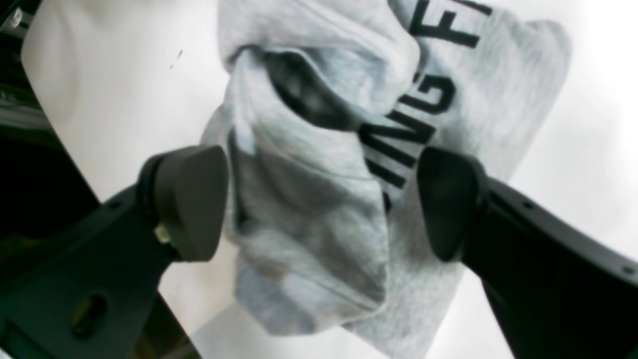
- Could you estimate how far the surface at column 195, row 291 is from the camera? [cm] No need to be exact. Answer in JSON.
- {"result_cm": 24}
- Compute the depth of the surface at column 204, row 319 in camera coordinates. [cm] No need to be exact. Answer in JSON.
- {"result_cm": 23}
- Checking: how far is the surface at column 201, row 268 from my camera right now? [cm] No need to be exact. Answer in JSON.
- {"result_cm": 24}
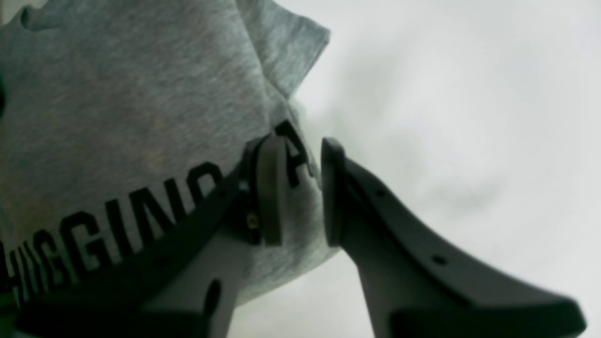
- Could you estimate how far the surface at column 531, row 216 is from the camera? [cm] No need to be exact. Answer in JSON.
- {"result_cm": 17}
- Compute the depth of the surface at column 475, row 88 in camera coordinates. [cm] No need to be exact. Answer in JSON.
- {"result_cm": 18}
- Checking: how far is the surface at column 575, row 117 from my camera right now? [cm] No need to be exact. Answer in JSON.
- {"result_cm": 17}
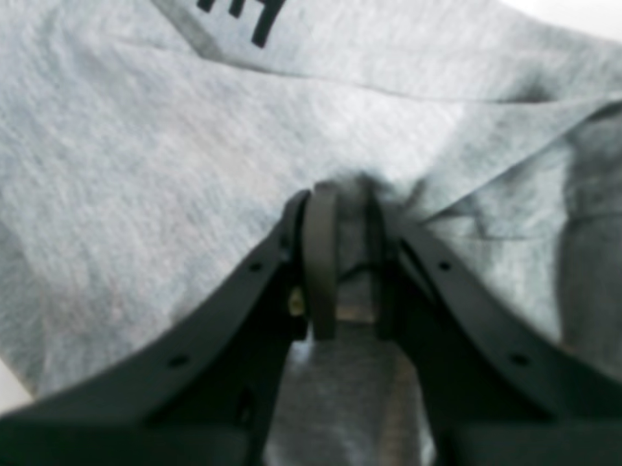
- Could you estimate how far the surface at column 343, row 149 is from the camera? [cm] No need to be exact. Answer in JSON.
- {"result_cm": 12}
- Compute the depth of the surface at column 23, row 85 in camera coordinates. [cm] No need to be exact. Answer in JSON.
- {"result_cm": 15}
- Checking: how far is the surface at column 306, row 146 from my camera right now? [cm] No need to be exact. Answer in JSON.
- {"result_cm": 12}
